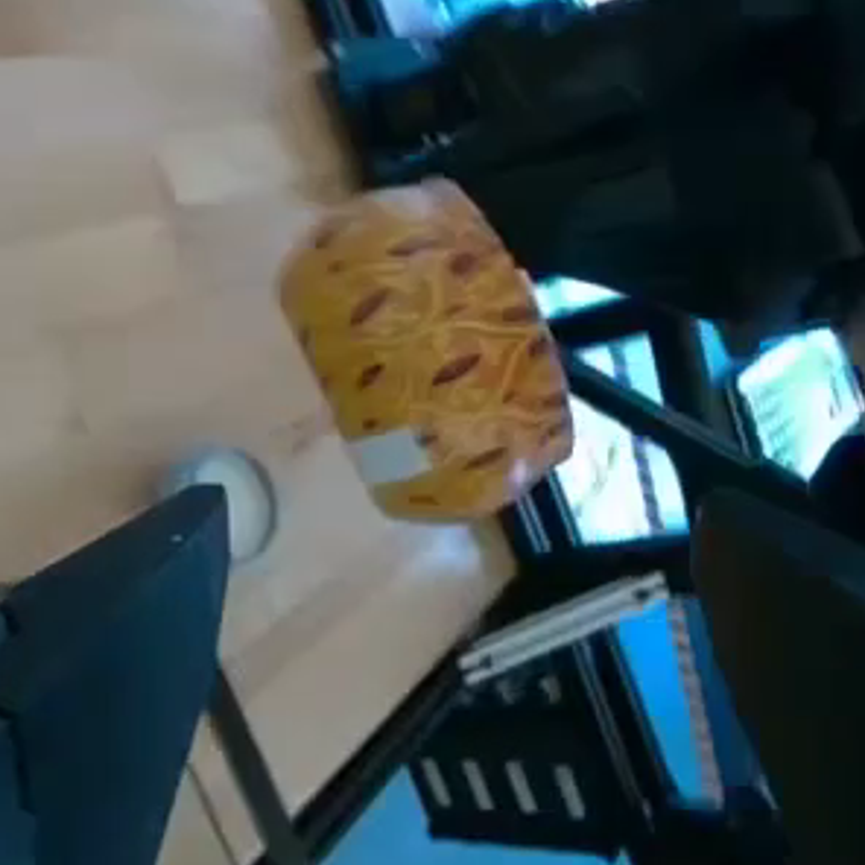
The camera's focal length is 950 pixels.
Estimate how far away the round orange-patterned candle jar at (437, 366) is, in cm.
16.3
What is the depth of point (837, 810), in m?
0.079
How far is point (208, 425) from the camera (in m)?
0.524
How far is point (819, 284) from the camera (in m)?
0.164
